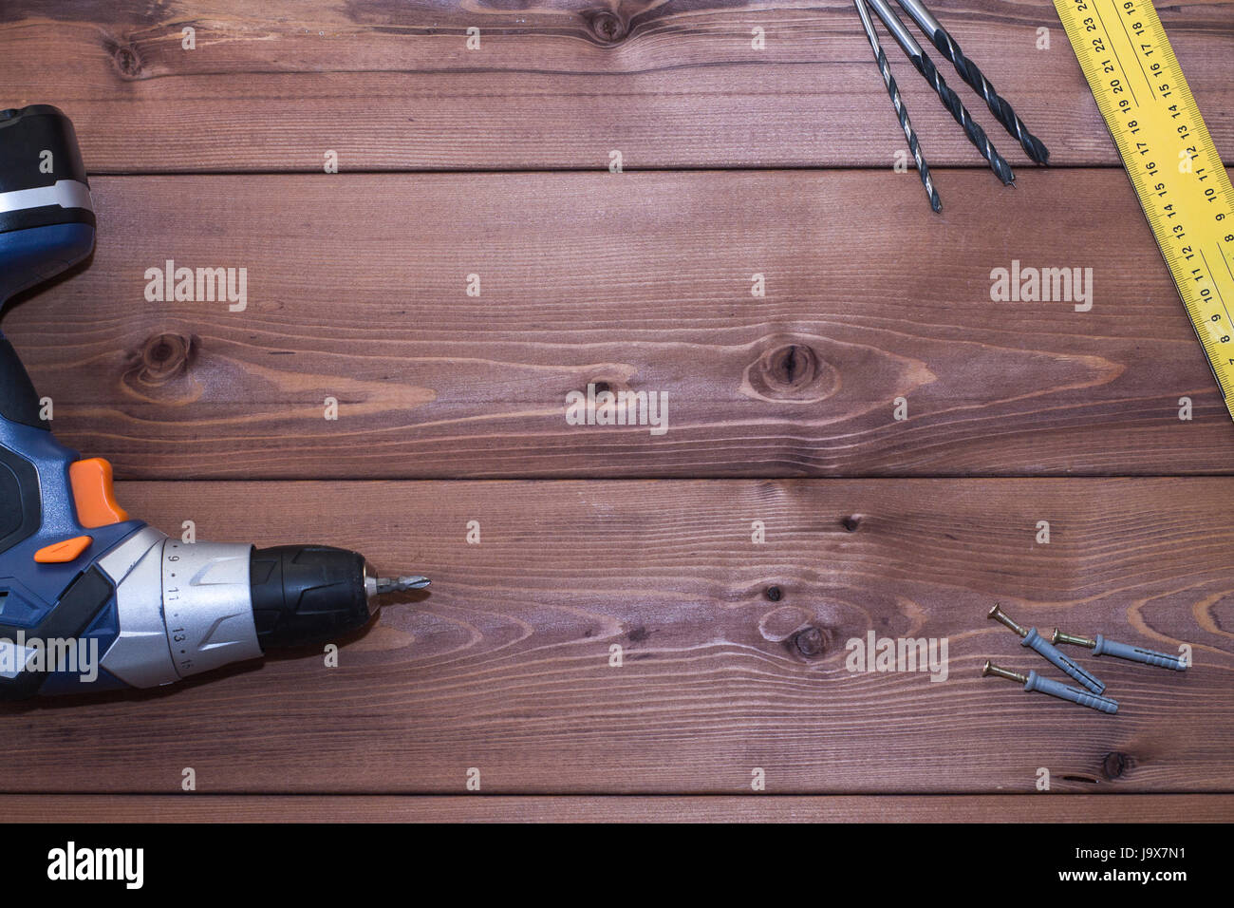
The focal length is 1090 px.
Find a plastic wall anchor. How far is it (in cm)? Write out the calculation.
Pixel: (1070, 693)
Opposite edges: (1028, 680), (1117, 709)
Span in pixels = √((1117 - 1028)² + (709 - 680)²) = 94 px
Actual span ≈ 4.0 cm
Distance from the camera = focal length · actual span / span in pixels = 1090 · 4.0 / 94 = 46.4 cm
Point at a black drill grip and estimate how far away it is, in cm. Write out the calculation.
Pixel: (307, 595)
Opposite edges: (253, 599), (365, 591)
Span in pixels = √((365 - 253)² + (599 - 591)²) = 112 px
Actual span ≈ 4.4 cm
Distance from the camera = focal length · actual span / span in pixels = 1090 · 4.4 / 112 = 42.8 cm
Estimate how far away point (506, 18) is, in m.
0.486
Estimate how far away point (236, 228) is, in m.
0.479
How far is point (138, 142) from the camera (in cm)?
48.1
